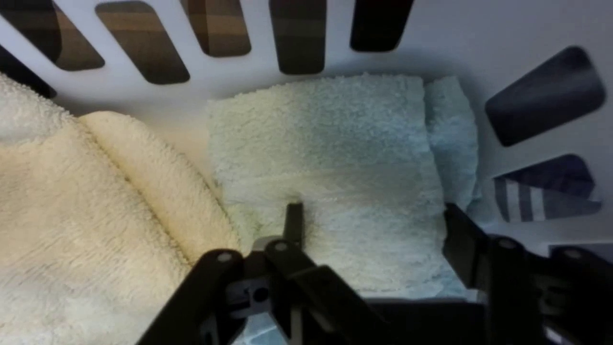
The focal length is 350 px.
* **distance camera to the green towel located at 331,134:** 15.2 cm.
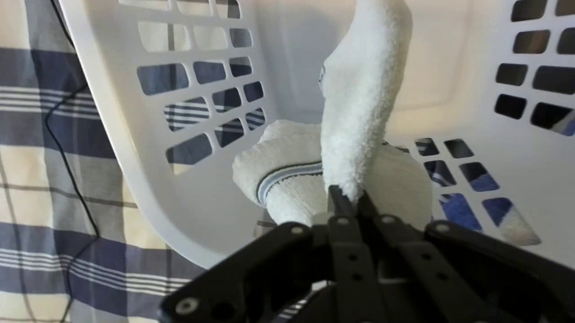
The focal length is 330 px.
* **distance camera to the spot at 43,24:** 47.4 cm.
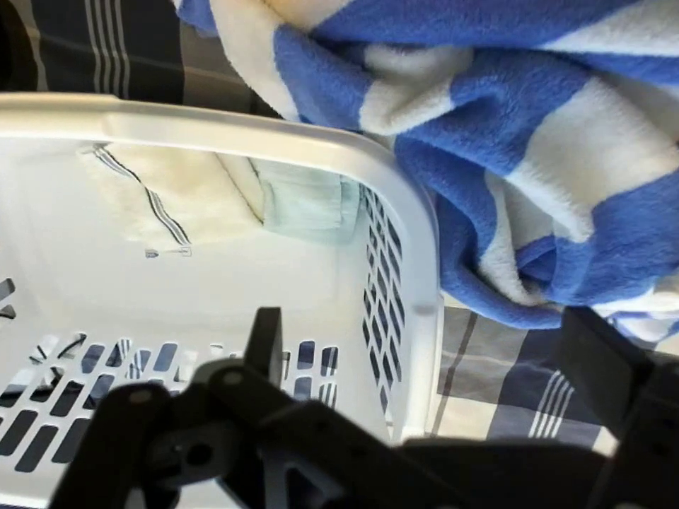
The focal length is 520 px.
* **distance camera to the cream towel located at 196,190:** 59.2 cm.
